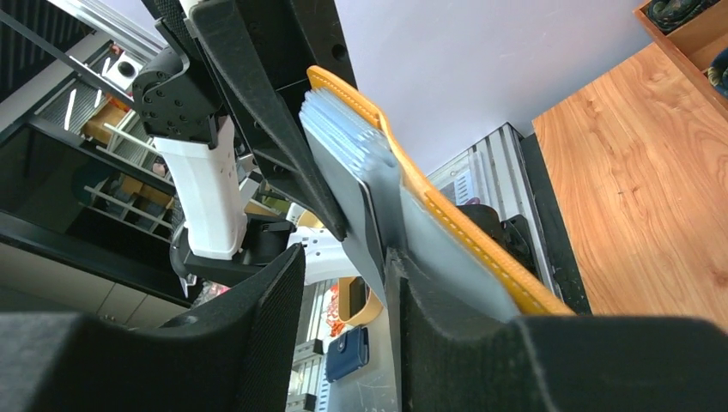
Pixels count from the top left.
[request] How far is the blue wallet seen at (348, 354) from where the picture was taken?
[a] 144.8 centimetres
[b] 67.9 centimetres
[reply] [b]
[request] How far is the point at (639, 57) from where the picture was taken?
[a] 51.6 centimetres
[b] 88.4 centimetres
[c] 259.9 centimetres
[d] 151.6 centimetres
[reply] [a]
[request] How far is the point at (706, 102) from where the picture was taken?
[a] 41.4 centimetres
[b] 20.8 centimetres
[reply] [a]
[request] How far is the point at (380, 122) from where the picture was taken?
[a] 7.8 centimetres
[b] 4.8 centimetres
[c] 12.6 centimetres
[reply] [c]
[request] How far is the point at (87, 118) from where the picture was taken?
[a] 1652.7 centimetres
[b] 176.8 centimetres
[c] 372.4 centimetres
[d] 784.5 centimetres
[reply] [c]
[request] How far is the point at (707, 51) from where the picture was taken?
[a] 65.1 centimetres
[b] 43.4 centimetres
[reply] [b]
